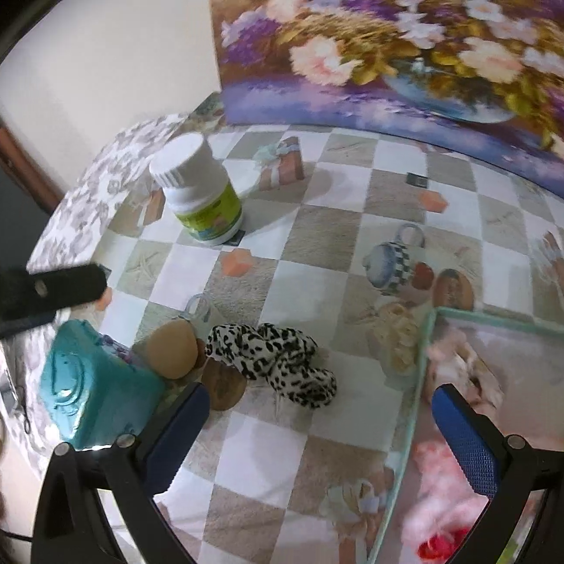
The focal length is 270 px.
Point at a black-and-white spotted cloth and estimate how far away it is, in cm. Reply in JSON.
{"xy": [278, 355], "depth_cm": 15.6}
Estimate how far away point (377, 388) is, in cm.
18.8
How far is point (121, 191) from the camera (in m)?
0.301
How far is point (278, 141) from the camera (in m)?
0.295
